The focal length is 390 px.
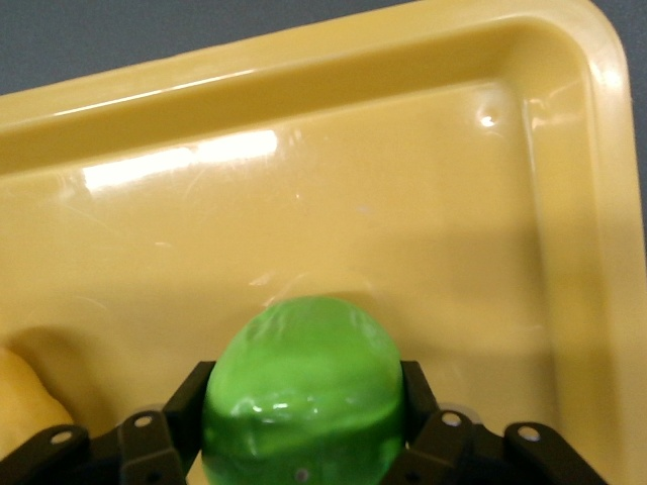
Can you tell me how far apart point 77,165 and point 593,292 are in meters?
0.23

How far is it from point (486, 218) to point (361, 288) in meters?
0.06

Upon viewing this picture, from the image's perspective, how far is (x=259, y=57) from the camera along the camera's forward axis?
0.467 ft

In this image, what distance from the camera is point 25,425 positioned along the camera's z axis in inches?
6.51

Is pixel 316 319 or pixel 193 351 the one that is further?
pixel 193 351

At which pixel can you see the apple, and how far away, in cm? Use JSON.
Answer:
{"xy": [303, 395], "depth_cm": 11.5}

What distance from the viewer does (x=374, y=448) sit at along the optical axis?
0.385ft

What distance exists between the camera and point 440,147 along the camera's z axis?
168 millimetres

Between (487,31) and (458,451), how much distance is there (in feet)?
0.44

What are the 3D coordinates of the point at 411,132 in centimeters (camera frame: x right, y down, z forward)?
(3.7, -4.8, 16.9)

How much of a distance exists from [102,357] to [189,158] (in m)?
0.11

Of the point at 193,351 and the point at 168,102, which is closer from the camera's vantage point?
the point at 168,102

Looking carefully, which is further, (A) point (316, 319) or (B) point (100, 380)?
(B) point (100, 380)

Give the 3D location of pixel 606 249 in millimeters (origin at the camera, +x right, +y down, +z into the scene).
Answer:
(101, 2, 140)

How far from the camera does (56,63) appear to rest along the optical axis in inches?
7.16

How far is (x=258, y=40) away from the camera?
5.56 inches

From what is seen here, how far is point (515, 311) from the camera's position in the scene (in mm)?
173

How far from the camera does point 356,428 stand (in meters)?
0.12
